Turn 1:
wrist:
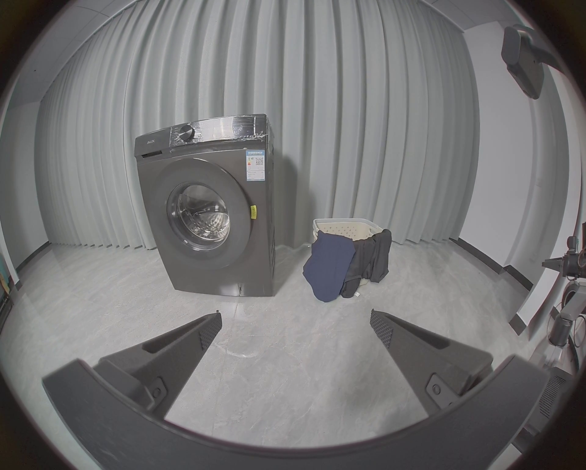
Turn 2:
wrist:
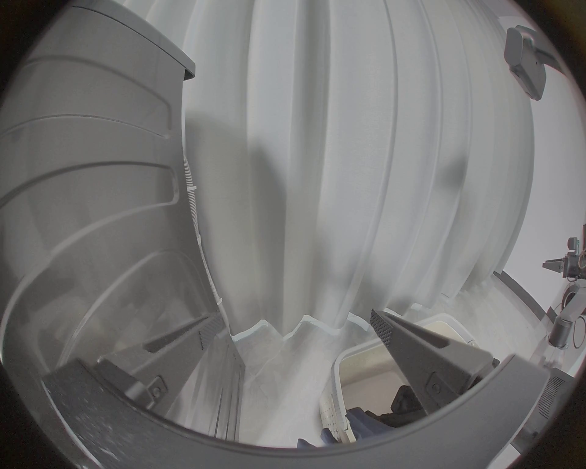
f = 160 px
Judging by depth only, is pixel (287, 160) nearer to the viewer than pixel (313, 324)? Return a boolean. True
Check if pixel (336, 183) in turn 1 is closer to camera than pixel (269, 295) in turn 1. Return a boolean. False
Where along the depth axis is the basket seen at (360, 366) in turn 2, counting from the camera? It's roughly 0.313 m from the lens.
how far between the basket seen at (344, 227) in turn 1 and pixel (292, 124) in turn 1 I get 0.762 m.
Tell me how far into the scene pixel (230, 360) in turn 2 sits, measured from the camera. Approximately 0.338 m.
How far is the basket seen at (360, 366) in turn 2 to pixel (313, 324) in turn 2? That's roughly 0.374 m.
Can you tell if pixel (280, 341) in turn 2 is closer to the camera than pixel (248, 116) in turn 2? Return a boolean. False
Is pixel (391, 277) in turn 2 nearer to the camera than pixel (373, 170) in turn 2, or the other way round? It looks like pixel (373, 170) in turn 2 is nearer.
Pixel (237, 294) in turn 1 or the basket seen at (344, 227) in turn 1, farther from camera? The basket seen at (344, 227) in turn 1 sits farther back.
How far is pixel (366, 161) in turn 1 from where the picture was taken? Maybe 1.083 m.
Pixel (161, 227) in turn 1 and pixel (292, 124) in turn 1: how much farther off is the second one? By about 0.322 m.
